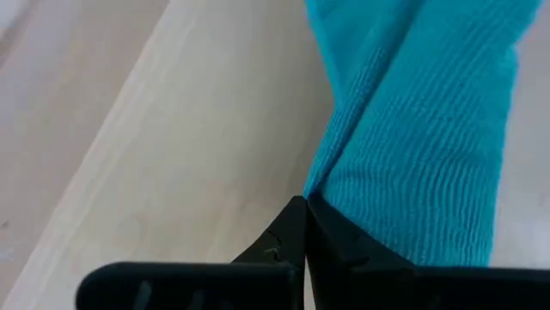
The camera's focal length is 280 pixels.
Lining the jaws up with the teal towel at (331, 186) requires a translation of 1.0 centimeters right and 1.1 centimeters up.
